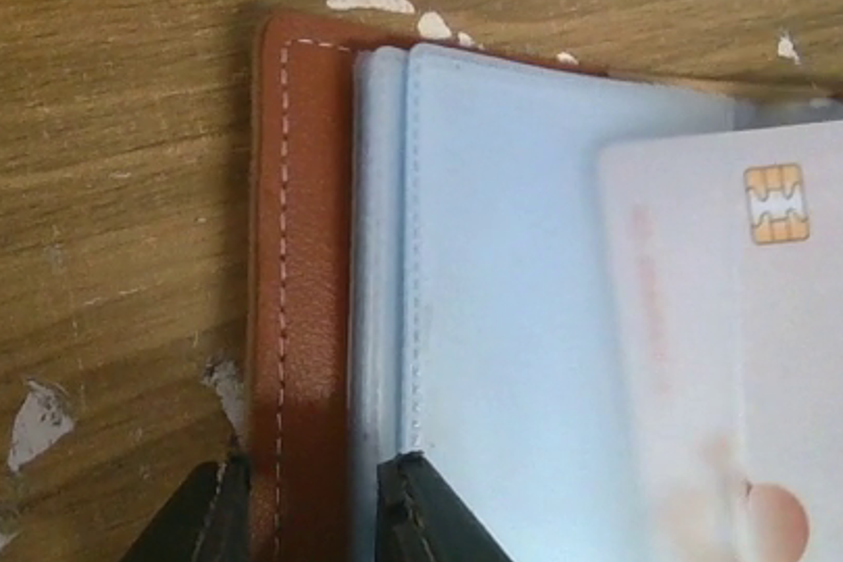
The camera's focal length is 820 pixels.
If the white-pink credit card seen at <808, 381> and the brown leather wallet seen at <298, 215> are sorted by x with reverse=False, which ends up last, the brown leather wallet seen at <298, 215> or the white-pink credit card seen at <808, 381>?
1) the white-pink credit card
2) the brown leather wallet
1
To get the white-pink credit card seen at <808, 381> out of the picture by the shortest sideways route, do I slide it left or right?
1) right
2) left
1
